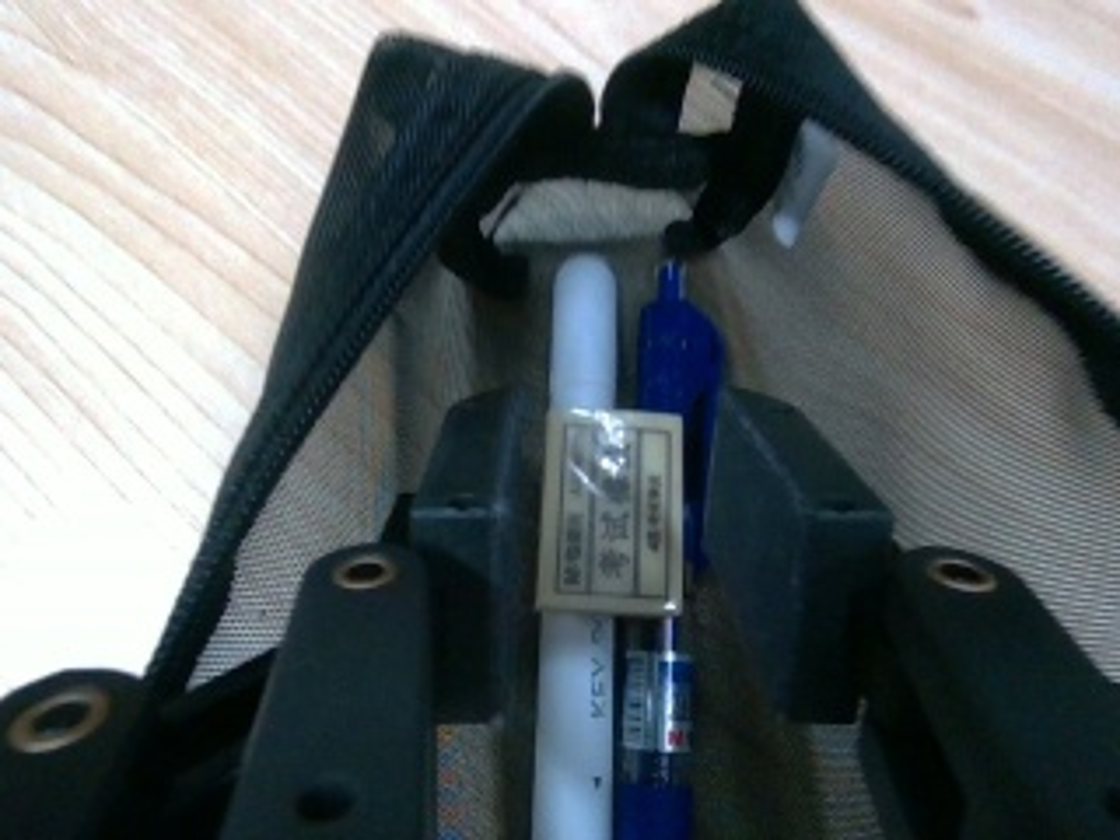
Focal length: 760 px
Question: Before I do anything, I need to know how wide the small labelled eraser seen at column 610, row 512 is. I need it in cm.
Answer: 1.8

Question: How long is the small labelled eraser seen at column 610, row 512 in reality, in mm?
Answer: 28

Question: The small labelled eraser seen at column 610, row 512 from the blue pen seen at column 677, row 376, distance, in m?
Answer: 0.037

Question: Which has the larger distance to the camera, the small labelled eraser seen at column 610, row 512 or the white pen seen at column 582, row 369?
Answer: white pen

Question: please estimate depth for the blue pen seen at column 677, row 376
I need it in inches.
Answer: 5.0

